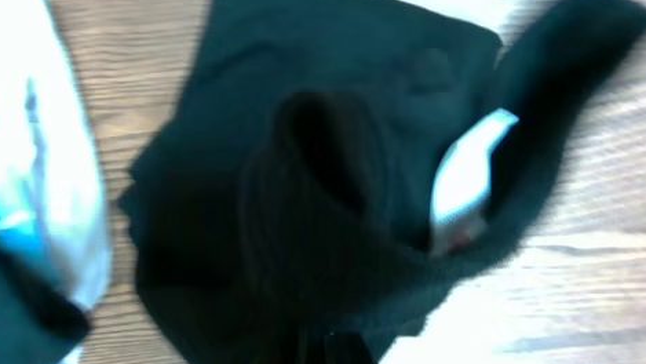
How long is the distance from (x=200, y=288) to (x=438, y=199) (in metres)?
0.164

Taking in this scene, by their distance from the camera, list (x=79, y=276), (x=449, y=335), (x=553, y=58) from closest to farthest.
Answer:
(x=79, y=276), (x=553, y=58), (x=449, y=335)

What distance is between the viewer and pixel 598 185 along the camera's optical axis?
313mm

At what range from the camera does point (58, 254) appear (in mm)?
276

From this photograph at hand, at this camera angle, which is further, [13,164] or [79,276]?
[79,276]

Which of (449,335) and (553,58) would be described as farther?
(449,335)

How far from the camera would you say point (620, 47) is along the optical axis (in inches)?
11.95

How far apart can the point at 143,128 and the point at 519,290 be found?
0.288 meters

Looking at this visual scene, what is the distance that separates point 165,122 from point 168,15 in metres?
0.073

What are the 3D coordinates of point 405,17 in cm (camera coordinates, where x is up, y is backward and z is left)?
(11.1, -29.8, -5.6)

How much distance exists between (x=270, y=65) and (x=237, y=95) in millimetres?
30

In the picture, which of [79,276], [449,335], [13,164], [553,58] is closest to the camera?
[13,164]

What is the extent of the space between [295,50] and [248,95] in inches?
1.73

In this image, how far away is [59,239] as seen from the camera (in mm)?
277

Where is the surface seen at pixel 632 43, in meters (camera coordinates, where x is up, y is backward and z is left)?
(0.095, -0.303, -0.212)

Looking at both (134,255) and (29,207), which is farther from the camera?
(134,255)

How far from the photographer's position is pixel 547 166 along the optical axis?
303mm

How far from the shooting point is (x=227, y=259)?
0.937ft

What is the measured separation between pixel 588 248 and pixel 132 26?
0.354 m

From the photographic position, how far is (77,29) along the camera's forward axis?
301mm

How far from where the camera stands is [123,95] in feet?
1.001

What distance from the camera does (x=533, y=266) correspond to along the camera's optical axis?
1.047 feet

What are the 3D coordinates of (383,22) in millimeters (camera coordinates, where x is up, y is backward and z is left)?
(107, -298, -41)
